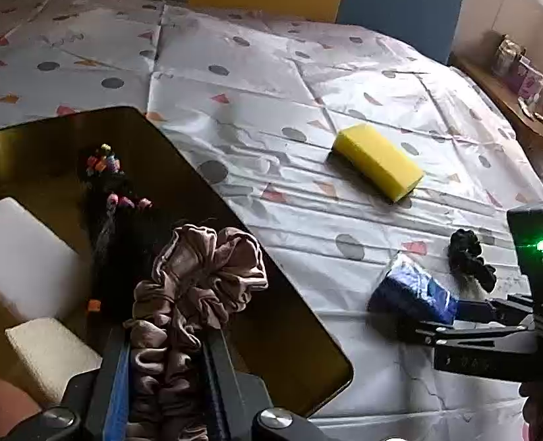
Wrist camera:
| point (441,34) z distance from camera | 1003 millimeters. |
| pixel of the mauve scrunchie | (188,300) |
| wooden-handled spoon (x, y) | Can't see any wooden-handled spoon. |
